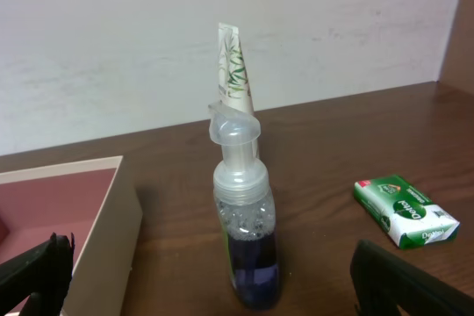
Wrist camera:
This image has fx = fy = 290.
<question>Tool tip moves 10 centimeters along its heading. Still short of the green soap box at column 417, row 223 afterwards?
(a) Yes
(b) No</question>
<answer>a</answer>
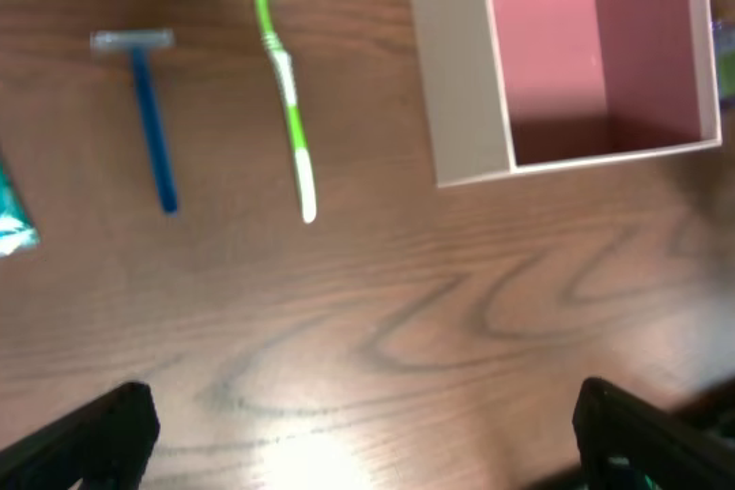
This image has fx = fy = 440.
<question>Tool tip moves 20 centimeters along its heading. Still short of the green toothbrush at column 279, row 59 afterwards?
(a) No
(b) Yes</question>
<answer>b</answer>
